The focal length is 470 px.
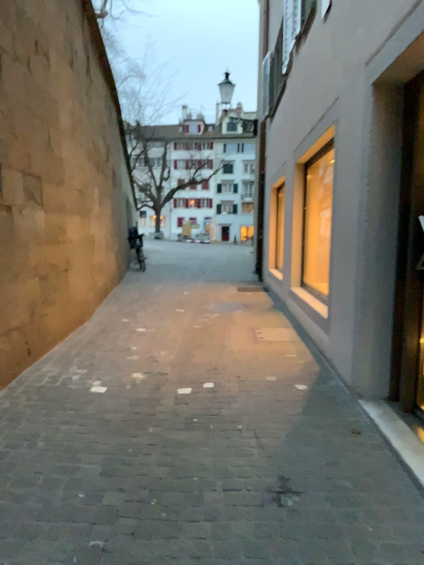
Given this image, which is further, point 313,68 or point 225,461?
point 313,68

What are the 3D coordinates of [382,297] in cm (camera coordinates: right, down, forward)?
(113, 14, 313)

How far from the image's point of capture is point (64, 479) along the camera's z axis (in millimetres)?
2268

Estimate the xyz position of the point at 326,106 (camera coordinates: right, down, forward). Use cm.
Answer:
(97, -144, 397)

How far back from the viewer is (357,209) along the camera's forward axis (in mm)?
3201

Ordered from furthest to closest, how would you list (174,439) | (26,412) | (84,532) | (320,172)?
(320,172) > (26,412) > (174,439) > (84,532)

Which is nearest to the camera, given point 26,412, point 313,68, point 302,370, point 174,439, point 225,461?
point 225,461

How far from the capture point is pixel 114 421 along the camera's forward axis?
2.92 m

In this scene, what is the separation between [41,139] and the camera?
170 inches

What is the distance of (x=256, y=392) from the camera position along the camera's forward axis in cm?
340

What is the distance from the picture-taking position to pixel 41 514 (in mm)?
2002

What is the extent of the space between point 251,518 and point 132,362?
7.73ft

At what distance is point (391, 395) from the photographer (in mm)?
3068

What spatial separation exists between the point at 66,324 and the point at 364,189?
10.7 ft

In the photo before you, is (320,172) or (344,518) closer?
(344,518)

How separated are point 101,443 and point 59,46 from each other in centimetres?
418

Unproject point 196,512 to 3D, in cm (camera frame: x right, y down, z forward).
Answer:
(-6, 101, 202)

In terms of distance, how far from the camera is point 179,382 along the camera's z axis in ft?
12.0

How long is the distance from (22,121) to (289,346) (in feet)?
10.2

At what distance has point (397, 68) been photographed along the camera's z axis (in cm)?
273

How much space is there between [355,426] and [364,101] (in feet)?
6.75

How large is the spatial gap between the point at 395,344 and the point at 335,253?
75 centimetres

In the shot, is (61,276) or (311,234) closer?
(311,234)
